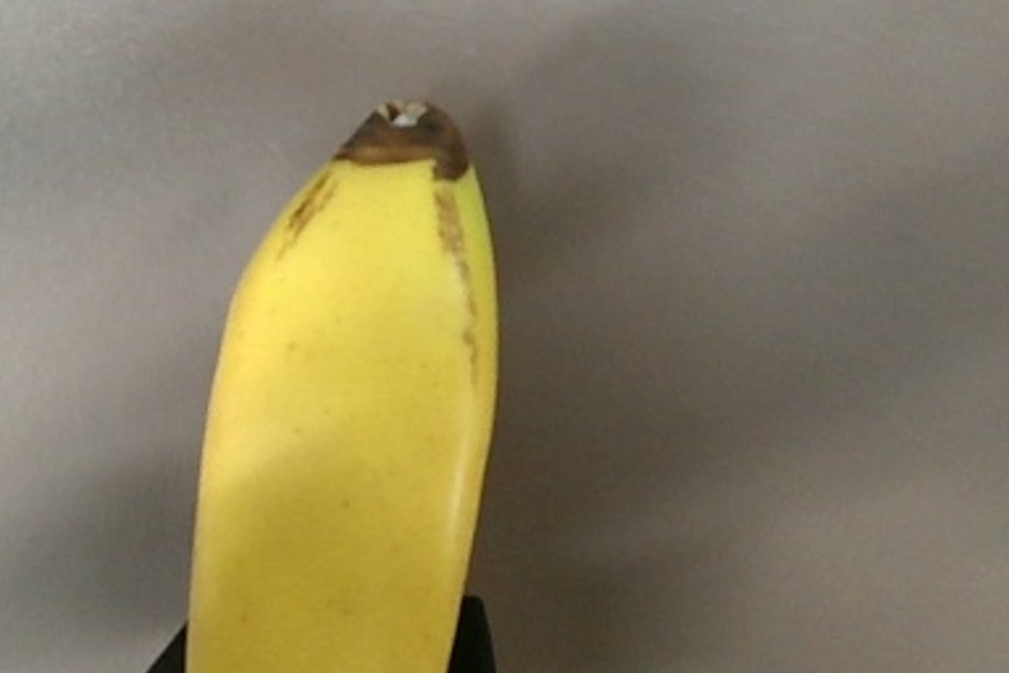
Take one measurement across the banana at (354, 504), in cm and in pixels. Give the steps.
Actual span ~ 3.1 cm
Endpoints: (200, 482), (473, 521)
Apparent span = sqrt((473 - 200)**2 + (521 - 482)**2) = 276 px
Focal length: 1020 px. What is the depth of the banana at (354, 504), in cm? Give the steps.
Depth = focal length * actual span / apparent span = 1020 * 3.1 / 276 = 11.5 cm
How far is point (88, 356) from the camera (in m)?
0.161
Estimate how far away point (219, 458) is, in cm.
11.5
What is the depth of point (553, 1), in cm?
14.6
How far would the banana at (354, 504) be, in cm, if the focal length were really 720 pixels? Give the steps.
Depth = focal length * actual span / apparent span = 720 * 3.1 / 276 = 8.1 cm
